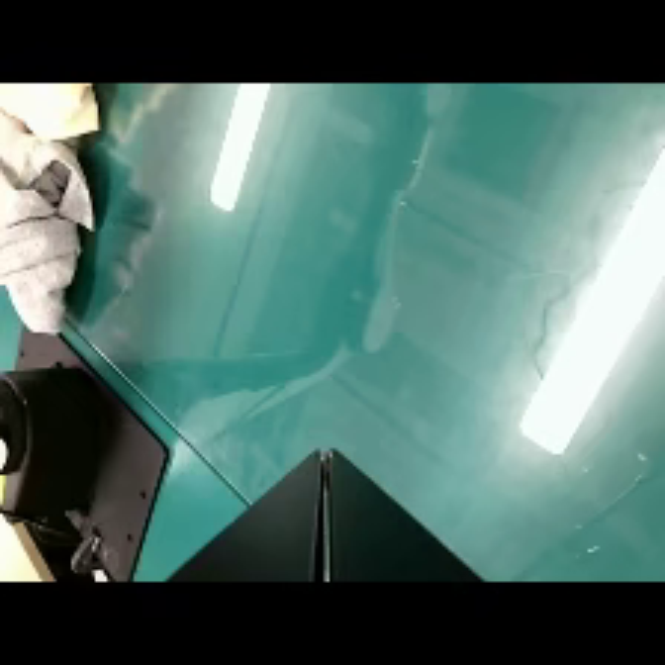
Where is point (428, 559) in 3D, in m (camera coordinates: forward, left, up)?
(0.111, -0.023, -0.031)

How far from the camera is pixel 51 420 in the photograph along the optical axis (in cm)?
63.4

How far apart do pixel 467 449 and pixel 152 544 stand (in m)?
0.352

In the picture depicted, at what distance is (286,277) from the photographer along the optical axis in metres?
0.469

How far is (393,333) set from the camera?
1.346 ft

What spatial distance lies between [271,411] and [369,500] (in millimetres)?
358

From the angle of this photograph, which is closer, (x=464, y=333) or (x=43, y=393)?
(x=464, y=333)

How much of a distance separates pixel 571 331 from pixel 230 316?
0.259m

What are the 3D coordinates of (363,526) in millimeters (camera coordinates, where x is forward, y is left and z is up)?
(124, -14, -29)

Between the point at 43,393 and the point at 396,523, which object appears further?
the point at 43,393

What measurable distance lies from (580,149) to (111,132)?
1.378 feet

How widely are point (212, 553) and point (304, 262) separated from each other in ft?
1.183

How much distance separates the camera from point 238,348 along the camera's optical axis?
513 millimetres

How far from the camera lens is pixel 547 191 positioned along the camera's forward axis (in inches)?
13.26

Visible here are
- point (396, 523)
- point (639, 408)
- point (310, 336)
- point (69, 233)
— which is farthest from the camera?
point (69, 233)

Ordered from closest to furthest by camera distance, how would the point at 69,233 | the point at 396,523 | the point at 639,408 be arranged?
1. the point at 396,523
2. the point at 639,408
3. the point at 69,233

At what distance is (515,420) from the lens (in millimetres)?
359

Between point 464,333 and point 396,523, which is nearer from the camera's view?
point 396,523

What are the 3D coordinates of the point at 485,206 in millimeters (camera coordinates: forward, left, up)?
(360, -104, 86)

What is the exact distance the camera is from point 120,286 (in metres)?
0.619

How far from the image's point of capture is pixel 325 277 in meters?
0.444

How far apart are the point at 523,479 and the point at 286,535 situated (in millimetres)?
272

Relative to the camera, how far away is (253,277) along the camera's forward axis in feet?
1.618
